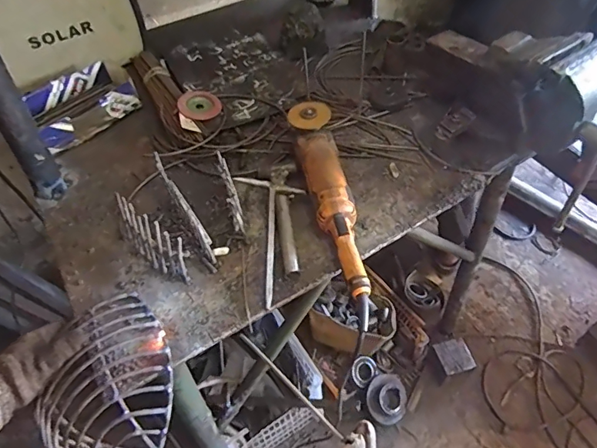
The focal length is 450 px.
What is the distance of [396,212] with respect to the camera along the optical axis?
2.446 ft

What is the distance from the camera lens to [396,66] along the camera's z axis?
0.983 m

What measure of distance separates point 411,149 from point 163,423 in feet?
1.984

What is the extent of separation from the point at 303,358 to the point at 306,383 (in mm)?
69

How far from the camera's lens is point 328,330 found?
4.468 ft

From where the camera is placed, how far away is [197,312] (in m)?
0.641

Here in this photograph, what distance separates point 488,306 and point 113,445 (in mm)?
1347

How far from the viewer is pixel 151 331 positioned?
611 millimetres

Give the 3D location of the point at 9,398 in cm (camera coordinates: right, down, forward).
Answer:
(-33.2, 20.0, 54.5)

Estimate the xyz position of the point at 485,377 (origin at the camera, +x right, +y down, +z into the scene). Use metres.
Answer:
(0.586, 0.479, 1.432)

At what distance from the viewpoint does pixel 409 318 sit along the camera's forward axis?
1.423m

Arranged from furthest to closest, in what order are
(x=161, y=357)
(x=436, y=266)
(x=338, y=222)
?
1. (x=436, y=266)
2. (x=338, y=222)
3. (x=161, y=357)

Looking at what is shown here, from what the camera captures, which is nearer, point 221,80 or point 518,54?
point 518,54

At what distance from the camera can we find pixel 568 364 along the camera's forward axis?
4.643ft

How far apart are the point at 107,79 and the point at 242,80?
28.8cm

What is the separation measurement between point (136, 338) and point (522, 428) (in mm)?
1207

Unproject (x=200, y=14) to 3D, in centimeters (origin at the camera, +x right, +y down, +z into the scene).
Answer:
(-26.7, -57.1, 121.0)

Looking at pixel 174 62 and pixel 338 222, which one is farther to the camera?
pixel 174 62

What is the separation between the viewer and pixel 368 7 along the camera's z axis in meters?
1.156

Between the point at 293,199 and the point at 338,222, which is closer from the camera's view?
the point at 338,222

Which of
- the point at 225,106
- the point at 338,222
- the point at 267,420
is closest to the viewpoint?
the point at 338,222

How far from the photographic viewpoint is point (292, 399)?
123.3 centimetres

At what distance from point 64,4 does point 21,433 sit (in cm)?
126.2
